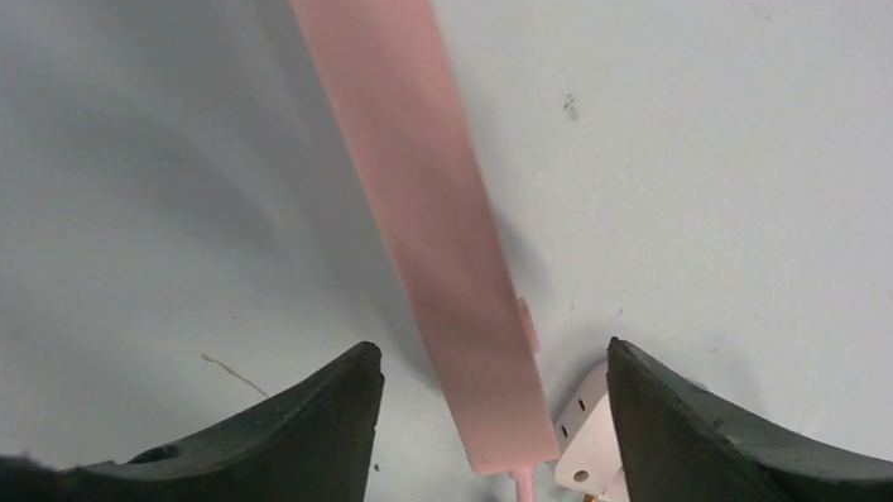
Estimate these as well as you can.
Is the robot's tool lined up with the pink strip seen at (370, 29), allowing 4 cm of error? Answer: Nope
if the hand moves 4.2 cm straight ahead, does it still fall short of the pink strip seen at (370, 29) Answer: Nope
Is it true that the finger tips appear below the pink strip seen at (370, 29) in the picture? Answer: Yep
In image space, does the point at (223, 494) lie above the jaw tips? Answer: Nope
